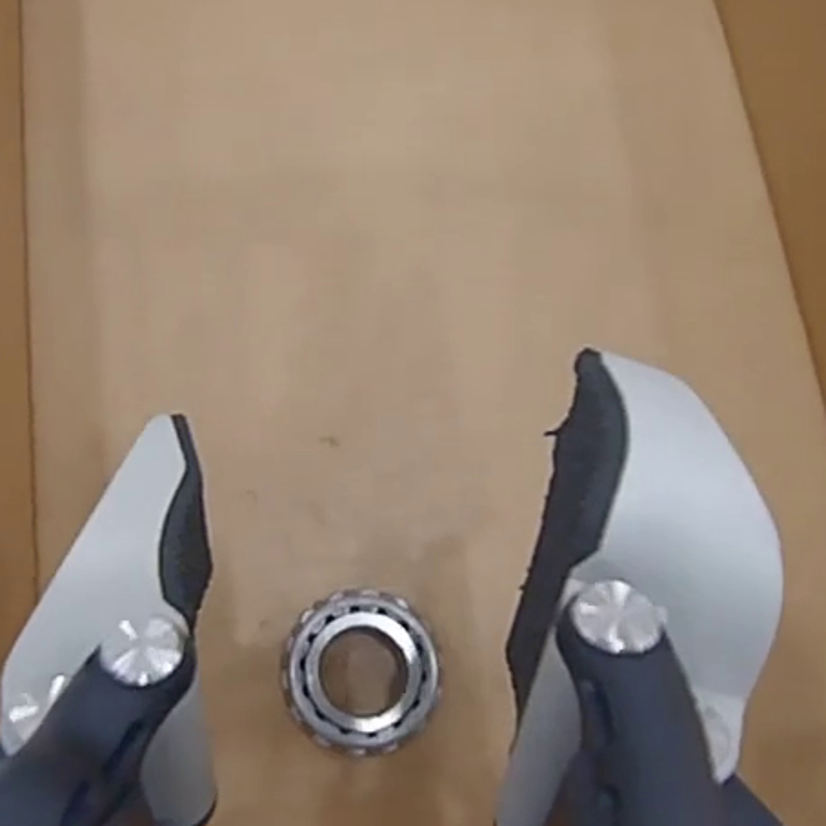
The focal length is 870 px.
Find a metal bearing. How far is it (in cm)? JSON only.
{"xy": [359, 675], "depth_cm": 19.8}
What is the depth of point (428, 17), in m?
0.242
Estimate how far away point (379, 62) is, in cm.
23.8
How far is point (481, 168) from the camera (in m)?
0.230
